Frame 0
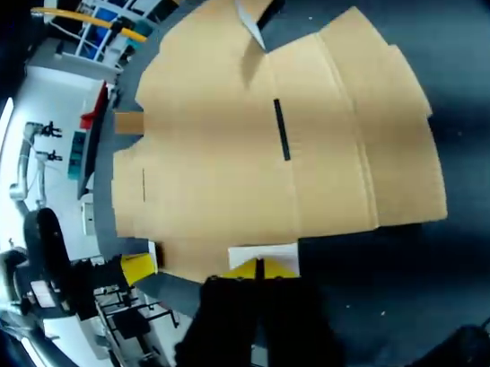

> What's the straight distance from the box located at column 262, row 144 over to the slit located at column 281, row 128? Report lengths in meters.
0.016 metres.
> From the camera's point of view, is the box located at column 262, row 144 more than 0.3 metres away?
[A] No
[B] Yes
A
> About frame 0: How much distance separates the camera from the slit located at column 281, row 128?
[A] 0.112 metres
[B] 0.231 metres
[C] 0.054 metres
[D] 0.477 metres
A
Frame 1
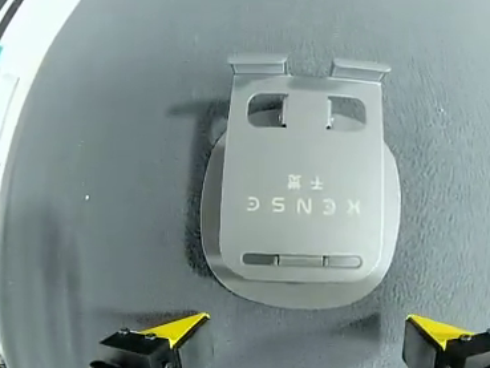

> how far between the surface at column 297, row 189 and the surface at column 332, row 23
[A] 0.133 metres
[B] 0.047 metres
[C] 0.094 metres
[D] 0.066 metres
C
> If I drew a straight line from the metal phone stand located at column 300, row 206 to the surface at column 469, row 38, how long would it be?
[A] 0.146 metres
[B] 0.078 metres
A
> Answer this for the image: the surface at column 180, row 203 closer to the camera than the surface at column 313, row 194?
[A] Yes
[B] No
B
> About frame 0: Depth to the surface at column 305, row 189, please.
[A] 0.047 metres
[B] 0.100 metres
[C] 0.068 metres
B
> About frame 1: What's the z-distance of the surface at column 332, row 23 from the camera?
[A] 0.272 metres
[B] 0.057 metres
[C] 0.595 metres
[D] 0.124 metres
D
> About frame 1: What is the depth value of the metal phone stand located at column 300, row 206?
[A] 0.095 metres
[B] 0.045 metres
A
